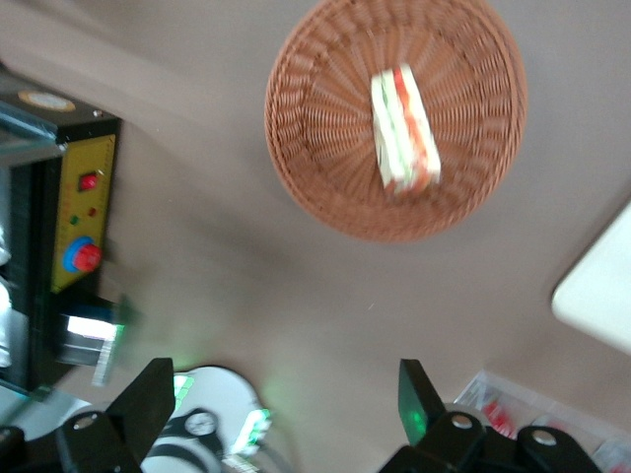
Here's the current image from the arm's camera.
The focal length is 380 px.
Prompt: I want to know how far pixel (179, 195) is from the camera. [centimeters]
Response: 57.9

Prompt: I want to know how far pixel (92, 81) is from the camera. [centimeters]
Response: 53.3

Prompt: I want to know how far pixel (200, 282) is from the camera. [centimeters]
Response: 63.4

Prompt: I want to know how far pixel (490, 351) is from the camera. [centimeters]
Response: 59.0

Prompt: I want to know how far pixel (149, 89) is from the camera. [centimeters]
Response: 52.4

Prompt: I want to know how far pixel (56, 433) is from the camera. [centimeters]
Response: 10.2

